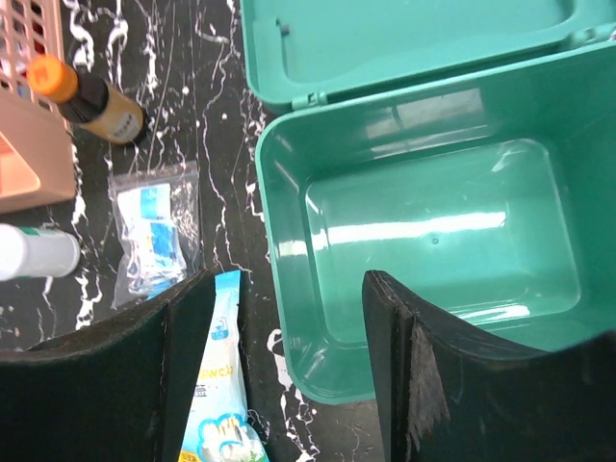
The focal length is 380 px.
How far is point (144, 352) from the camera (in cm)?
8.4
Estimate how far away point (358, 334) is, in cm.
31.1
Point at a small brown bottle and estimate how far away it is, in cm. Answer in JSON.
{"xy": [89, 101], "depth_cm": 29.2}
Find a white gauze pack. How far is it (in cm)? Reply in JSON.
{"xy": [218, 435], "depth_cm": 30.6}
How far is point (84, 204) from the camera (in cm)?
36.6
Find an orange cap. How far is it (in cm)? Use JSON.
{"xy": [52, 77], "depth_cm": 26.8}
